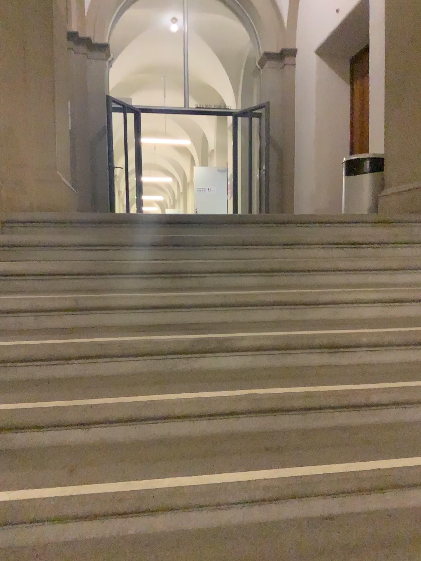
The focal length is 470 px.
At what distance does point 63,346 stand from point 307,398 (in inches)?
40.7

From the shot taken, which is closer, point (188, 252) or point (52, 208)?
point (188, 252)

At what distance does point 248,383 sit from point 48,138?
2388 mm

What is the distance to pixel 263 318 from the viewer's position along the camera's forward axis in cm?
229

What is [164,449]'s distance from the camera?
1.60 meters

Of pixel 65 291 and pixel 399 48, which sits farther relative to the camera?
pixel 399 48

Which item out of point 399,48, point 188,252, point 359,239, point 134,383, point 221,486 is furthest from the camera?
point 399,48

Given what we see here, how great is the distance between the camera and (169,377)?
1886 mm

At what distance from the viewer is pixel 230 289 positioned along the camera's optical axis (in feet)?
8.23

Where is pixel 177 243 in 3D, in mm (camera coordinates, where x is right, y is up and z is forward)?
(-200, 194, 2910)

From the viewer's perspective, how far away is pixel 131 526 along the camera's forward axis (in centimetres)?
137

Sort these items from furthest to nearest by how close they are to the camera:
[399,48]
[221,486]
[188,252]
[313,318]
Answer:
1. [399,48]
2. [188,252]
3. [313,318]
4. [221,486]

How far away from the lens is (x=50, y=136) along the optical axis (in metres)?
3.31

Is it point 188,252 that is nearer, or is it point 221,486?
point 221,486

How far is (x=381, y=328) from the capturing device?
220 centimetres

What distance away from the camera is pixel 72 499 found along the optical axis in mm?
1340

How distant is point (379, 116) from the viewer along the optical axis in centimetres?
429

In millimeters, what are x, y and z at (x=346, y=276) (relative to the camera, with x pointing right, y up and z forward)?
(787, -10, 2680)

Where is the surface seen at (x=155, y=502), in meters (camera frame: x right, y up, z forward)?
(-0.16, -0.67, 1.38)

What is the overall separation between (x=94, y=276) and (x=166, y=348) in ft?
2.40

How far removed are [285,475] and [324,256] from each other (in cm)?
173

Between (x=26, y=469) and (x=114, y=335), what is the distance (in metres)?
0.75

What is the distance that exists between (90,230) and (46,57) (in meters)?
1.37
